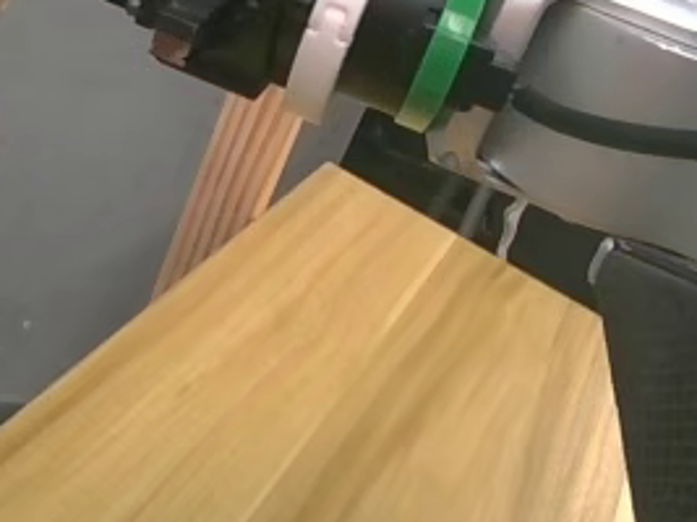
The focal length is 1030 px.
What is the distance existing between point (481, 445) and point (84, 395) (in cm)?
19.3

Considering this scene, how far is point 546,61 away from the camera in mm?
211

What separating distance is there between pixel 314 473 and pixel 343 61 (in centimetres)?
30.0

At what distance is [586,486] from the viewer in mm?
513

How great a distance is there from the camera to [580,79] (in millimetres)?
210

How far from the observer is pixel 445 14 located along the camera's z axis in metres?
0.204

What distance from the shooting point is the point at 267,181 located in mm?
583

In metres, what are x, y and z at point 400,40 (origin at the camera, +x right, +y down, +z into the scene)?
(0.010, -0.044, 0.207)

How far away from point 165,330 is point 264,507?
4.81 inches

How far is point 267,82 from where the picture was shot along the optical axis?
0.719ft

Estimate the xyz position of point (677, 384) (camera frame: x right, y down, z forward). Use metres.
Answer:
(0.028, 0.011, 0.095)

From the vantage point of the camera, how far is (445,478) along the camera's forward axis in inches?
19.49

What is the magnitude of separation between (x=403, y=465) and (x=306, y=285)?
0.141 metres

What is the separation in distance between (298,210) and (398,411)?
7.18 inches

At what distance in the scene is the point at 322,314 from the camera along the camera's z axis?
22.82 inches

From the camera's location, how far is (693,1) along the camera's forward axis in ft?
0.708

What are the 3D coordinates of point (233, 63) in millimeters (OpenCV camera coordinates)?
(-24, -41, 213)
